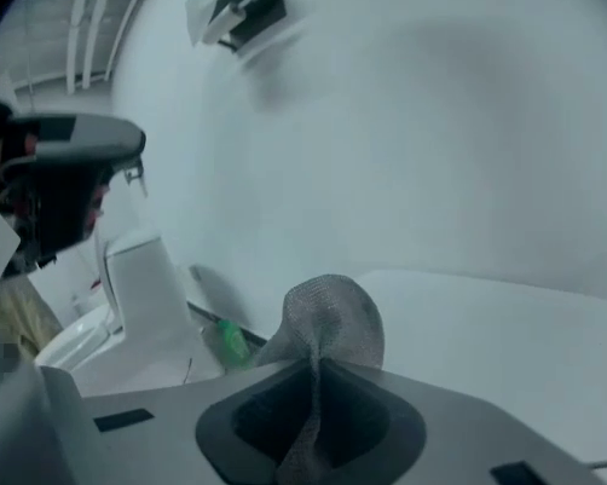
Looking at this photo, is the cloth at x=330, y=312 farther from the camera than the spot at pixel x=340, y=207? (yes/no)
No.
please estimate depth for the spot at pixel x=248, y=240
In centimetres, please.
54.5 centimetres.
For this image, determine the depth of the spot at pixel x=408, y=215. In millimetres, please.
278 millimetres.
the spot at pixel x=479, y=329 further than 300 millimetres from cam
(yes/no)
No.
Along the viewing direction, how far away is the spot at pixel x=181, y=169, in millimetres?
650 millimetres.
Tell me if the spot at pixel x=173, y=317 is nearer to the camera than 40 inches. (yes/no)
Yes.
